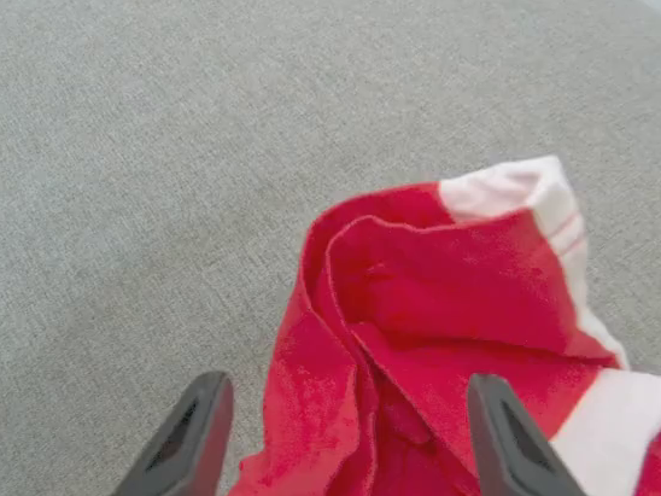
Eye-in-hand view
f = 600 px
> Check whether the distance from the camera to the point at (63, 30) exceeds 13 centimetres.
yes
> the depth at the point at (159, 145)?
27.9 centimetres
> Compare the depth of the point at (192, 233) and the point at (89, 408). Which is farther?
the point at (192, 233)
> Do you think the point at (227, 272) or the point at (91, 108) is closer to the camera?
the point at (227, 272)
